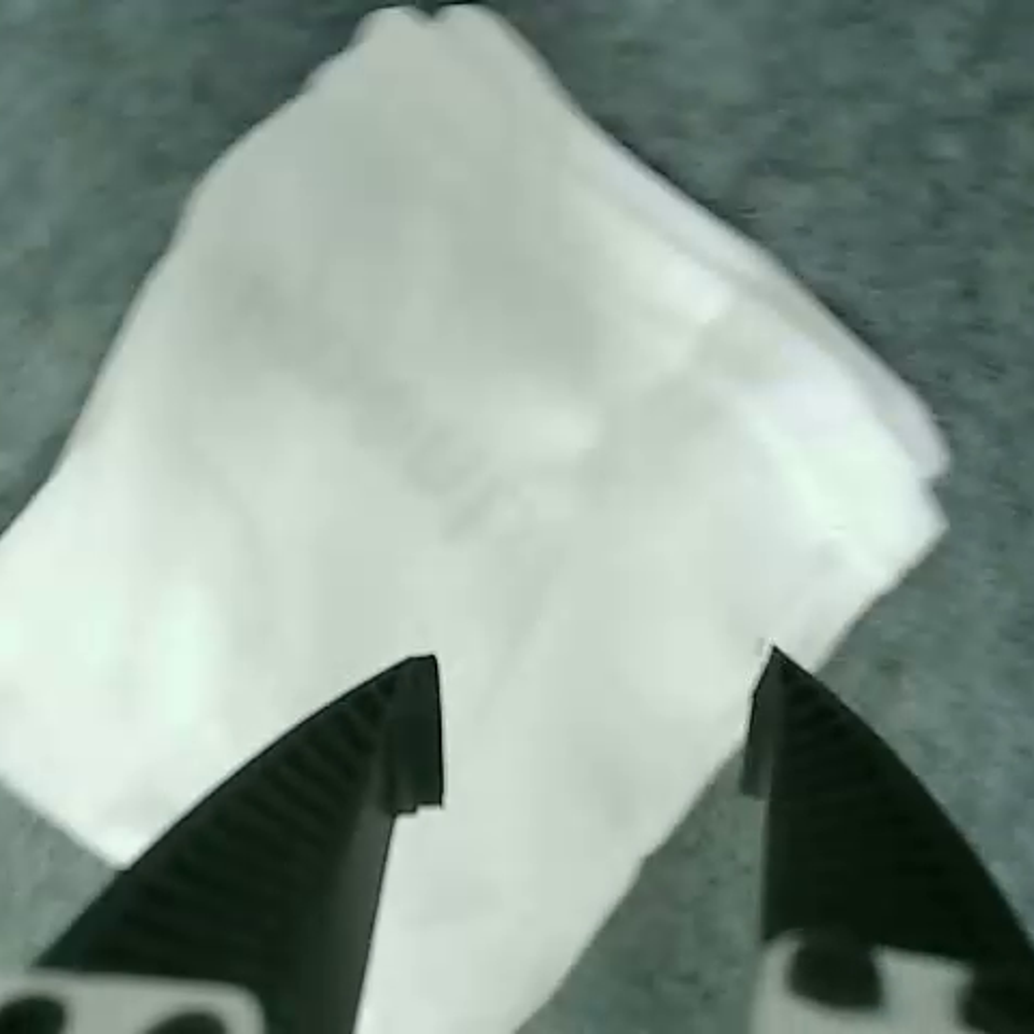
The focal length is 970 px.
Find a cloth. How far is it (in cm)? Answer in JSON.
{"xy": [451, 393], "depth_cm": 20.2}
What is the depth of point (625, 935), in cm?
22.5
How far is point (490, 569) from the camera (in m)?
0.213
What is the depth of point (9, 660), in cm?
22.5
